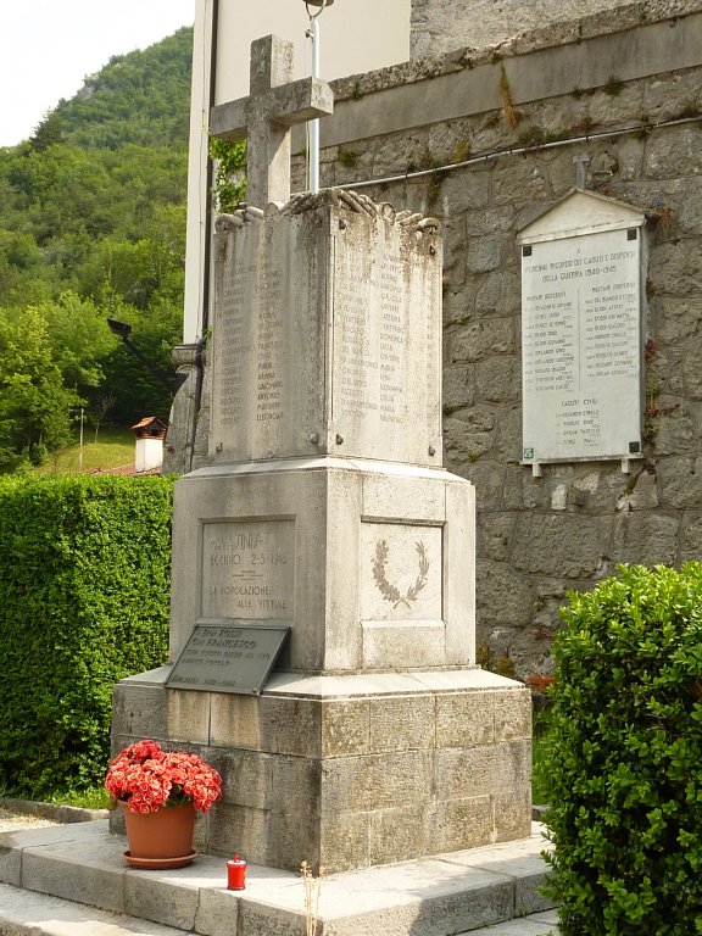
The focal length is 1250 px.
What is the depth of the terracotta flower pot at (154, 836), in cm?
514.8
